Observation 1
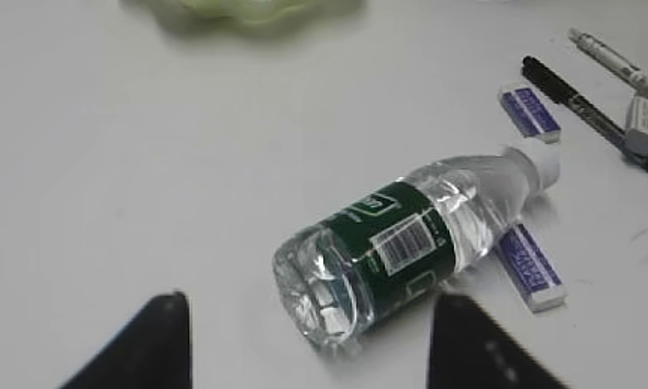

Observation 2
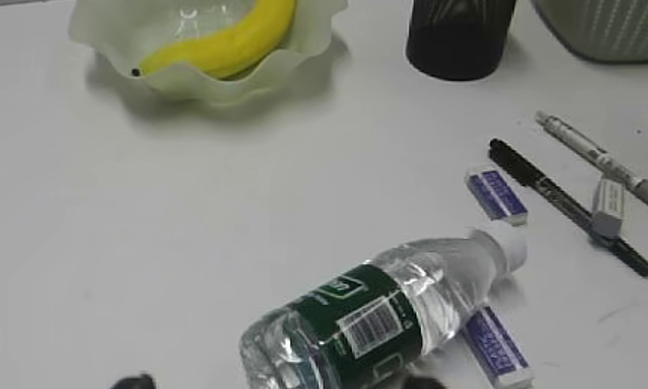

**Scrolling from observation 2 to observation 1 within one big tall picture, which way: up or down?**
down

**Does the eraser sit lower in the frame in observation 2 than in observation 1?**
yes

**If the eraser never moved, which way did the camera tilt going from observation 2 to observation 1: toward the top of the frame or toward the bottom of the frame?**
toward the bottom of the frame

